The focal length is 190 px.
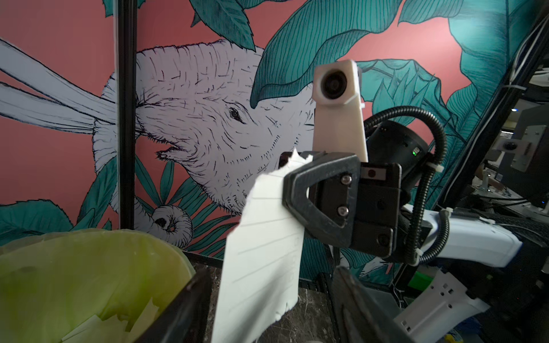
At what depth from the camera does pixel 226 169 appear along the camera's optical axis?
62.5 cm

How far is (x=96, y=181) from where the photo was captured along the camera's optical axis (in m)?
0.545

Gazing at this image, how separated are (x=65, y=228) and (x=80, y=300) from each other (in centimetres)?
27.8

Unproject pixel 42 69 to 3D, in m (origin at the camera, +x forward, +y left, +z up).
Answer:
(0.375, 0.444, 0.178)

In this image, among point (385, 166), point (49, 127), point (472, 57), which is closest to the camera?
point (385, 166)

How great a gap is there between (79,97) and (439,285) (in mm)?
854

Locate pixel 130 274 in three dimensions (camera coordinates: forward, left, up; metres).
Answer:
(0.327, 0.235, -0.171)

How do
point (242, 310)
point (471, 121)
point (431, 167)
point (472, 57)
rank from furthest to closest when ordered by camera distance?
1. point (471, 121)
2. point (472, 57)
3. point (431, 167)
4. point (242, 310)

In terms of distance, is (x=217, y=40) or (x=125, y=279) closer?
(x=125, y=279)

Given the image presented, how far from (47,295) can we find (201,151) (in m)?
0.415

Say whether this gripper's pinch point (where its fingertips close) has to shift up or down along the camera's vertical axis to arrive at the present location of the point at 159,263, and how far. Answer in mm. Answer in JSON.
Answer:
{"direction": "down", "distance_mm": 98}

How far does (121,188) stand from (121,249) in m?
0.415

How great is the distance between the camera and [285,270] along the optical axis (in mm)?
111

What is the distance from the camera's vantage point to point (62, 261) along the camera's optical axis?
278 millimetres

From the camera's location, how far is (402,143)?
0.206 meters

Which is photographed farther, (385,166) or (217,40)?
(217,40)

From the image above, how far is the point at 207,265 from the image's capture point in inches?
26.77

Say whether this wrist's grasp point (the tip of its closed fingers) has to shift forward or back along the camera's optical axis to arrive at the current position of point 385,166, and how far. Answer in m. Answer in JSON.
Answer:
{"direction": "forward", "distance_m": 0.061}

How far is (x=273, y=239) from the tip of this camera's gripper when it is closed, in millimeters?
16

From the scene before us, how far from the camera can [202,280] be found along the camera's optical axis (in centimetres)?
8.0

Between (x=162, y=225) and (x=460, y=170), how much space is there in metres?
1.002

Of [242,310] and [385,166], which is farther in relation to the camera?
[385,166]

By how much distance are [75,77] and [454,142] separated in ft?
3.310

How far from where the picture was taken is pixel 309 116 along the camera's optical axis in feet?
1.820

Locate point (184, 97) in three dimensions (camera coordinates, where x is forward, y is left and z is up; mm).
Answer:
(569, 250, 190)

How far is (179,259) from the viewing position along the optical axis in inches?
11.41

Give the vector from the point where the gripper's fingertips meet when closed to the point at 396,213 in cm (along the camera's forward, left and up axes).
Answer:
(4.5, -9.2, 1.9)
